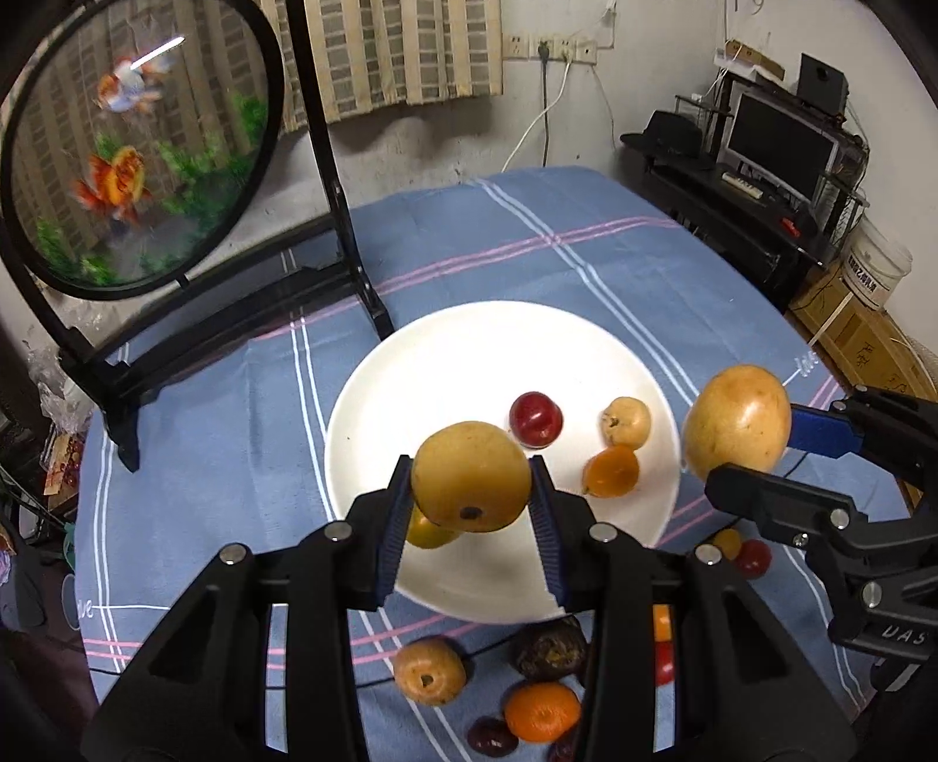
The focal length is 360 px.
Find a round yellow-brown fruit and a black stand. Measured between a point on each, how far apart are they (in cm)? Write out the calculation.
Round yellow-brown fruit: pixel (470, 475), depth: about 10.0 cm
Black stand: pixel (288, 295), depth: about 33.5 cm
Gap in the image plane: about 21.7 cm
Depth gap = 33.5 - 10.0 = 23.5 cm
Total distance = sqrt(gap in the image plane^2 + depth gap^2) = sqrt(21.7^2 + 23.5^2) = 32.0 cm
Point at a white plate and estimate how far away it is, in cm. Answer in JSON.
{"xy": [461, 363], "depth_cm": 30.8}
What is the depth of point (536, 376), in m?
0.300
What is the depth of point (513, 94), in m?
0.806
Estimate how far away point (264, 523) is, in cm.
23.2
